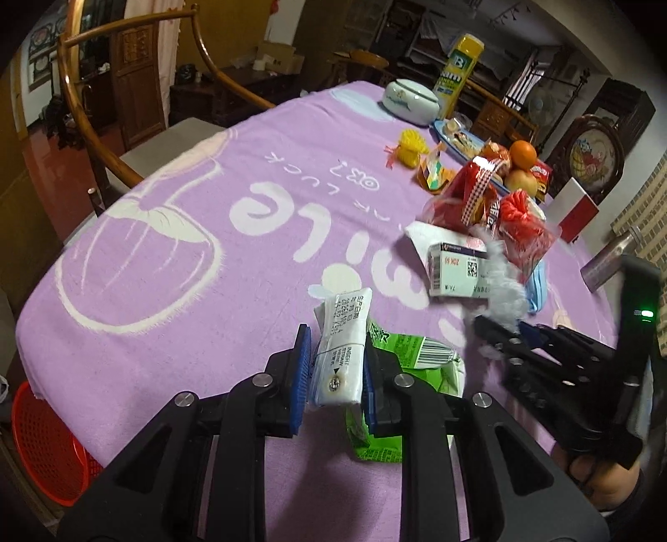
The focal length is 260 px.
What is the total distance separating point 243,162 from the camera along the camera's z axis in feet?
0.775

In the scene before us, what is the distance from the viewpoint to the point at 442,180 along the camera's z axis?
335mm

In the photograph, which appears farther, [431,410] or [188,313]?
[188,313]

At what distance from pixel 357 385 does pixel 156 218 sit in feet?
0.619

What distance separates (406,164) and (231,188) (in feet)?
0.834

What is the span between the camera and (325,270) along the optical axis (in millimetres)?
196

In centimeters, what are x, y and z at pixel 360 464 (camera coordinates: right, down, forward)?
(1.6, 11.8, 11.9)

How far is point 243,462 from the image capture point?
4.4cm

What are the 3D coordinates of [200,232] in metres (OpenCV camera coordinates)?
(-0.103, -0.026, 0.178)

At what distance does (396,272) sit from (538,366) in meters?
0.139

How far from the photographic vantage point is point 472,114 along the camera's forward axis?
327.2cm

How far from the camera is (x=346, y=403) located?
8.1 centimetres

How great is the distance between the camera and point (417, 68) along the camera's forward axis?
108.63 inches

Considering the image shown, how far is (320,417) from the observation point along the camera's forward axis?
0.132m

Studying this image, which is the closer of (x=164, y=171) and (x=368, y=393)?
(x=368, y=393)

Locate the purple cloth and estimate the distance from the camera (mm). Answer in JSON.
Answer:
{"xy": [175, 267], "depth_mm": 155}

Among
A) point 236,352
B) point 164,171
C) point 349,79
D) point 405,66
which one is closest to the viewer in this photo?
point 236,352

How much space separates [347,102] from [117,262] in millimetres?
485
